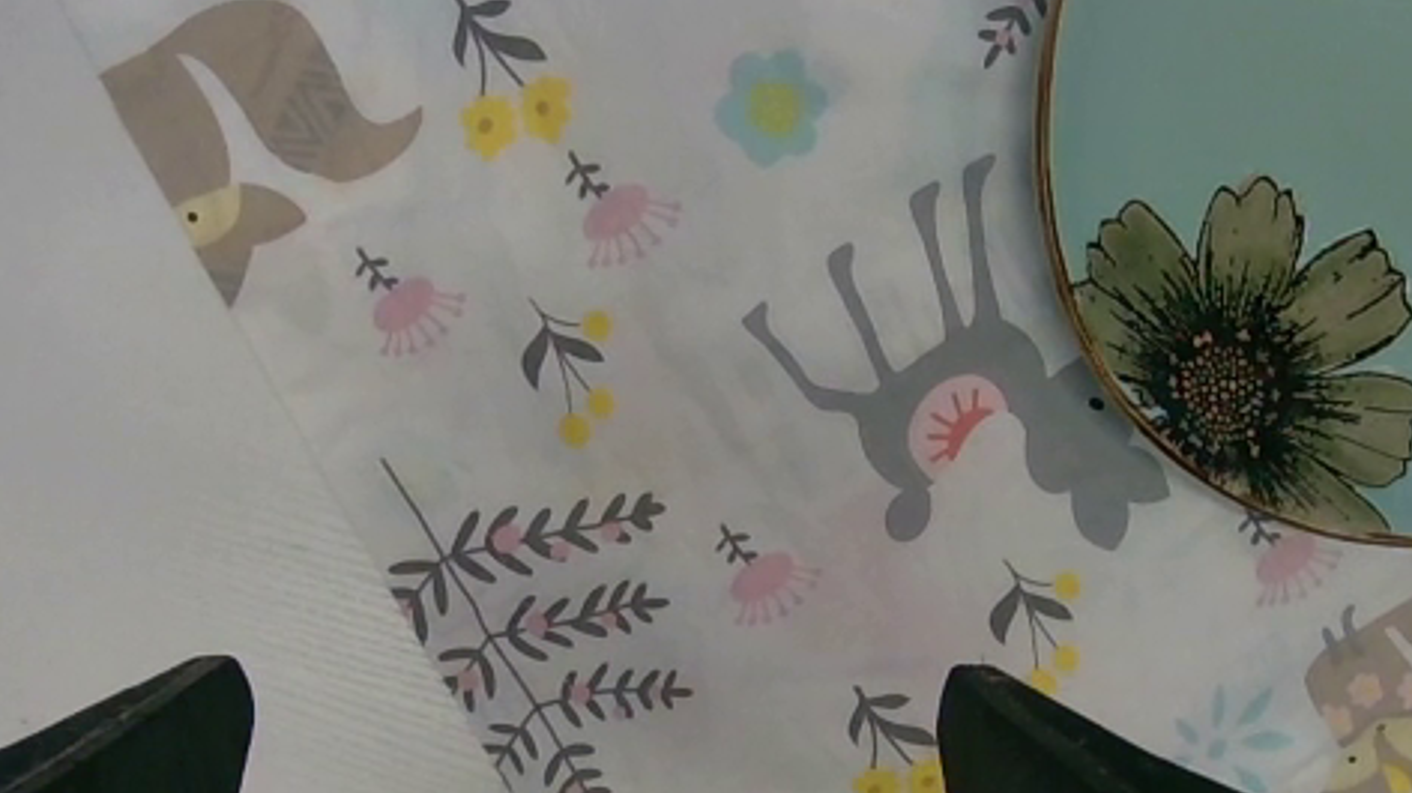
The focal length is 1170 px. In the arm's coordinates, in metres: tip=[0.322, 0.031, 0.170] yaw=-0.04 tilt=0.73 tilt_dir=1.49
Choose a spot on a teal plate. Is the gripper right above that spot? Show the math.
Teal plate: at (1323, 67)
Going straight down, the gripper lands at: (595, 523)
Gap right in the image ≈ 0.173 m
Gap up in the image ≈ 0.112 m
Image right, in the arm's axes = (cos(yaw), sin(yaw)) = (cos(-0.04), sin(-0.04)) = (0.999, -0.040)
Image up, in the arm's axes = (-sin(yaw), cos(yaw)) = (0.040, 0.999)
Move = gap right × image right + gap up × image up = 0.173 × (0.999, -0.040) + 0.112 × (0.040, 0.999) = (0.177, 0.105) m
New position = tip + move = (0.322, 0.031) + (0.177, 0.105) = (0.499, 0.136) m
Distance to move = √(0.177² + 0.105²) = 0.206 m
Lined up (within 0.02 m)? 0.206 ≥ 0.02, so no
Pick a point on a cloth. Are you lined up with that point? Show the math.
Cloth: at (584, 151)
Going straight down, the gripper lands at: (595, 523)
Gap right in the image ≈ -0.003 m
Gap up in the image ≈ 0.091 m
Image right, in the arm's axes = (cos(yaw), sin(yaw)) = (cos(-0.04), sin(-0.04)) = (0.999, -0.040)
Image up, in the arm's axes = (-sin(yaw), cos(yaw)) = (0.040, 0.999)
Move = gap right × image right + gap up × image up = -0.003 × (0.999, -0.040) + 0.091 × (0.040, 0.999) = (0.001, 0.091) m
New position = tip + move = (0.322, 0.031) + (0.001, 0.091) = (0.323, 0.122) m
Distance to move = √(0.001² + 0.091²) = 0.091 m
Lined up (within 0.02 m)? 0.091 ≥ 0.02, so no
